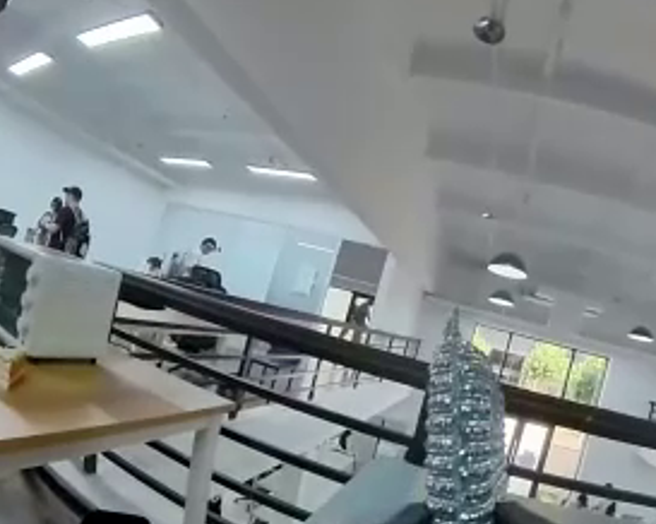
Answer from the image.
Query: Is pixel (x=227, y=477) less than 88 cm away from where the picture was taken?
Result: nope
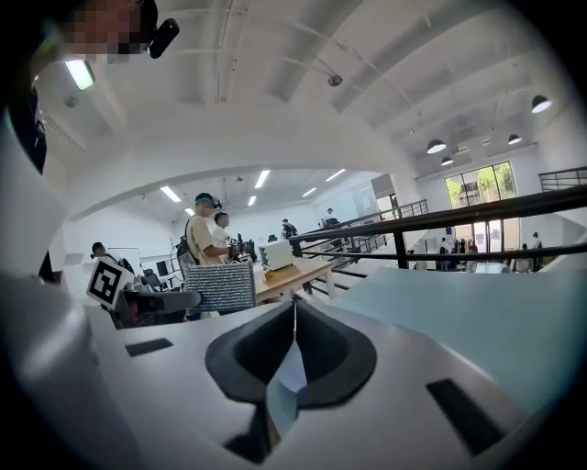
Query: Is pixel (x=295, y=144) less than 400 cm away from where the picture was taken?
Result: yep
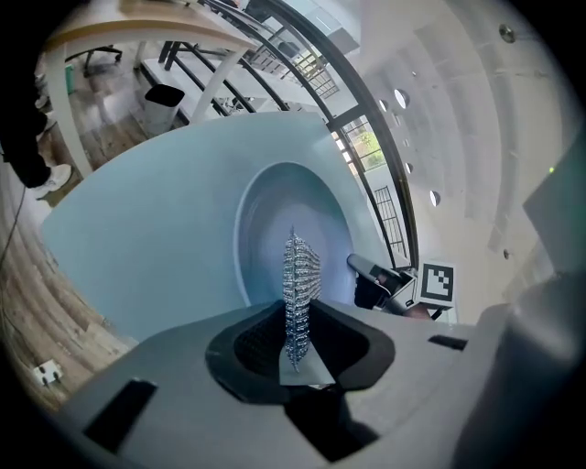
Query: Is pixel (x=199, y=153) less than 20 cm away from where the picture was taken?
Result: yep
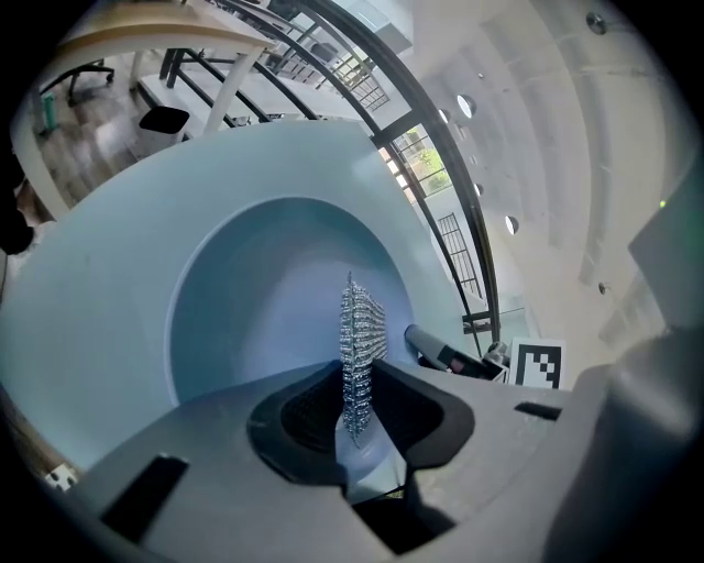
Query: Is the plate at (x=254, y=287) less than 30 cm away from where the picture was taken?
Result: yep
